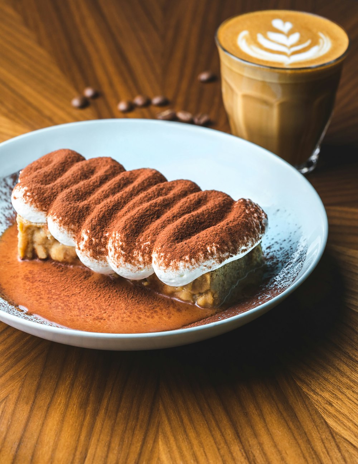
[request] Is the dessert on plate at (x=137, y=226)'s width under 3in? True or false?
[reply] True.
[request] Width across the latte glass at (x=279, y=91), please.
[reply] I'd say 3.2in.
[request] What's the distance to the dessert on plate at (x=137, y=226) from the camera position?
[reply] The depth is 15.7in.
